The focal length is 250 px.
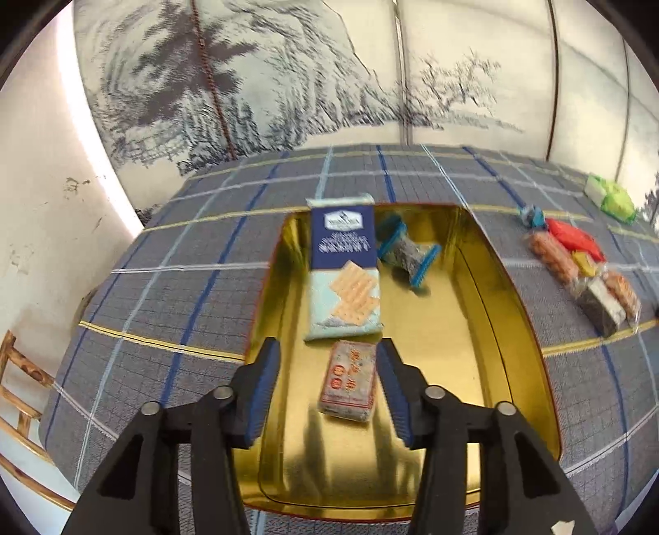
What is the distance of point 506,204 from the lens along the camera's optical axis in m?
0.30

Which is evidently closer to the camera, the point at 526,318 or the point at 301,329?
the point at 526,318

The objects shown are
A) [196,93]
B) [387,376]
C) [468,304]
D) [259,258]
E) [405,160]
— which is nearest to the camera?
[387,376]

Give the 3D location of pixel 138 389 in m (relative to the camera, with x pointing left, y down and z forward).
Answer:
(0.179, 0.104, 0.173)

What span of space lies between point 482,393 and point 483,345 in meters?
0.04

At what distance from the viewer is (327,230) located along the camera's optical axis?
0.21 m

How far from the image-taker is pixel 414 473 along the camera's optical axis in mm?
120

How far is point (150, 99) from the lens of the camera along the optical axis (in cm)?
45.9

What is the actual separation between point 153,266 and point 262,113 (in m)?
0.50

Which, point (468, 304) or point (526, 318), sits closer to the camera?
point (526, 318)

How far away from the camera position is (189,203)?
42.9 centimetres

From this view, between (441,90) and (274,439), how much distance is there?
77.2cm

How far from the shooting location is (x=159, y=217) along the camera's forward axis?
41.6 centimetres

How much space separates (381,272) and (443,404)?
179 mm

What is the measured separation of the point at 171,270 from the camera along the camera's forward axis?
285 mm

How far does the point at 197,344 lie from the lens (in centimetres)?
20.5

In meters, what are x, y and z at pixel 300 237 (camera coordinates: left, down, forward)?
(0.028, -0.042, 0.249)

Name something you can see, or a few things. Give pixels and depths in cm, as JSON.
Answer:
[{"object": "cracker pack", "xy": [344, 276], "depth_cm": 19.4}, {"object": "blue-ended candy", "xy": [408, 253], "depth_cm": 21.6}, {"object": "gold tin", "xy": [507, 329], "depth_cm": 15.0}, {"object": "sesame bar", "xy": [350, 385], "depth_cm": 14.3}]
